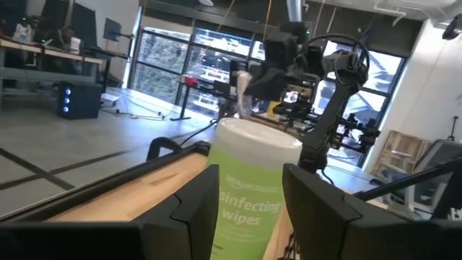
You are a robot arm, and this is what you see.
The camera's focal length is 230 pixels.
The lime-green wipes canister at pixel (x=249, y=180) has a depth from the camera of 0.248 m.
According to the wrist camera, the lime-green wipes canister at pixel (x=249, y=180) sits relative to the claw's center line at 0.077 m down.
